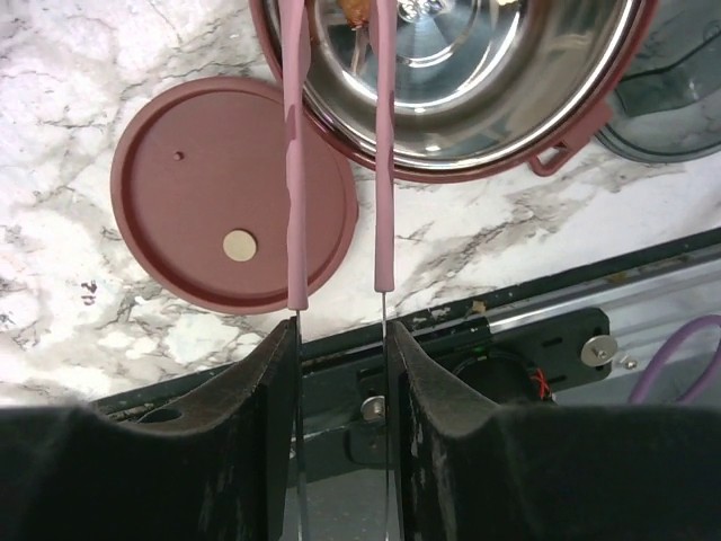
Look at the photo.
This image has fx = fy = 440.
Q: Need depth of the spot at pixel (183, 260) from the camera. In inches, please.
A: Approximately 11.4 inches.
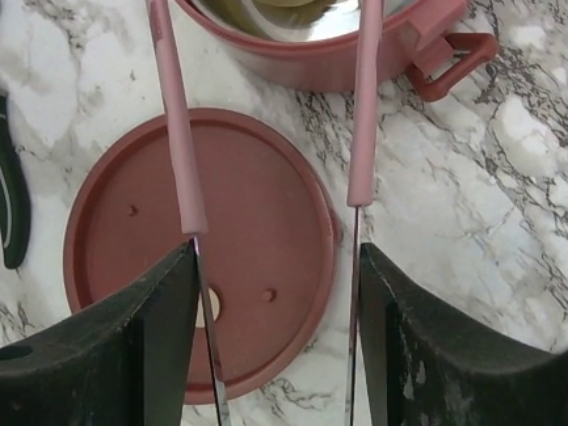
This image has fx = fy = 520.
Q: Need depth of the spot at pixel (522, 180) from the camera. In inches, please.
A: Approximately 9.1 inches.
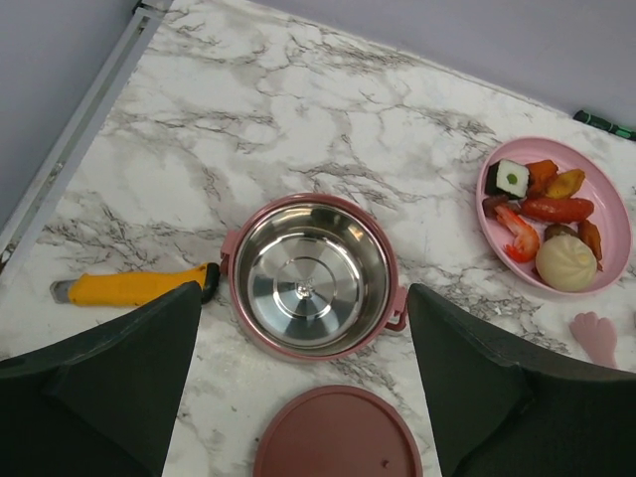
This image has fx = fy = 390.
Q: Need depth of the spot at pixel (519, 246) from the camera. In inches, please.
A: Approximately 17.1 inches.
